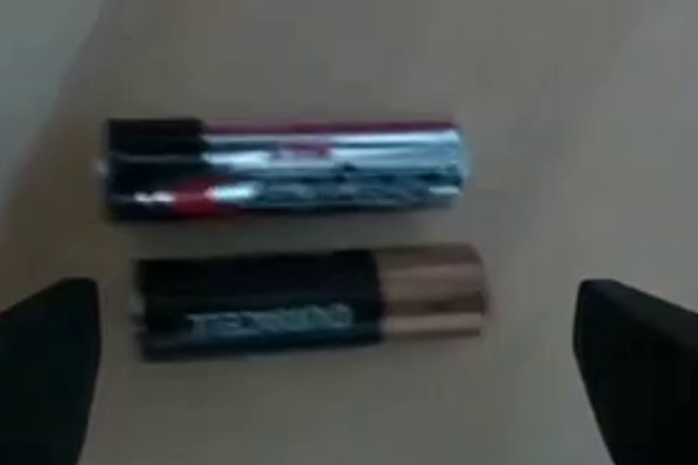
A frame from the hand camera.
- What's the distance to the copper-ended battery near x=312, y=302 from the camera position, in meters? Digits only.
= 0.109
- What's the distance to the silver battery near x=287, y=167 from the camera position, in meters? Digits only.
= 0.109
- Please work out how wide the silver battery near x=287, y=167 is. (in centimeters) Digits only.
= 1.2
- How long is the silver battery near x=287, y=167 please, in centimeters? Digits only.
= 5.0
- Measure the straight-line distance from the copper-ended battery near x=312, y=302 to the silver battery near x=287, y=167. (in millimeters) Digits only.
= 18
